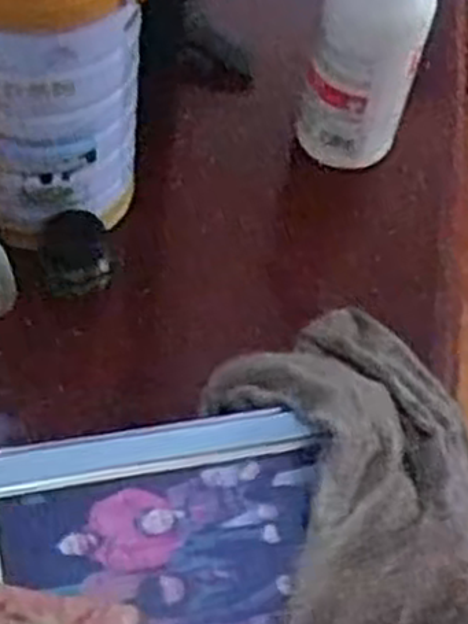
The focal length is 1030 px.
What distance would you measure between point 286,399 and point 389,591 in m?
0.124

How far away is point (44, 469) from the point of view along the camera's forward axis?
1.750 feet

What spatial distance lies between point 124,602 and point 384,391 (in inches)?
7.91

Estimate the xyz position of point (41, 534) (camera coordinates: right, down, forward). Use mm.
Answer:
(-100, 116, 522)

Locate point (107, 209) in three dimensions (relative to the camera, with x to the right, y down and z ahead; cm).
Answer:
(-8.3, -6.7, 67.1)

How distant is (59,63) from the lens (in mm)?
558

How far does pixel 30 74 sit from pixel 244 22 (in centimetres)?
36.9

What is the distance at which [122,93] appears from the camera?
1.980ft

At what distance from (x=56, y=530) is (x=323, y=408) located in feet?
0.515

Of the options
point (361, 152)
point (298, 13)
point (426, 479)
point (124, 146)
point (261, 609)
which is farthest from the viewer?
point (298, 13)

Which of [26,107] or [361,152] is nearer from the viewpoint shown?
[26,107]

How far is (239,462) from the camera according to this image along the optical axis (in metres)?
0.556

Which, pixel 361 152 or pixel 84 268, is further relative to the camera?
pixel 84 268

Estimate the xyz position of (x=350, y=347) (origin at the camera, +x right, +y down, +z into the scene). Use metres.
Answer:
(0.070, 0.022, 0.633)

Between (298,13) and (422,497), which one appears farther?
(298,13)

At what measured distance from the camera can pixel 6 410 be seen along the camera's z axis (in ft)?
3.331

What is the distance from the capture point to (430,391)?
0.631m

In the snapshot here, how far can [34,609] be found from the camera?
19.33 inches

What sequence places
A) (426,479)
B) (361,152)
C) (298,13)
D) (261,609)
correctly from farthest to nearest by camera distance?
(298,13) > (361,152) > (426,479) > (261,609)

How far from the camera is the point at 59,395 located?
102.4 cm

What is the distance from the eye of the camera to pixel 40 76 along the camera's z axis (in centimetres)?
56.2

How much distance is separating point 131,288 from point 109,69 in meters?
0.415

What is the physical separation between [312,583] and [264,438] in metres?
0.086
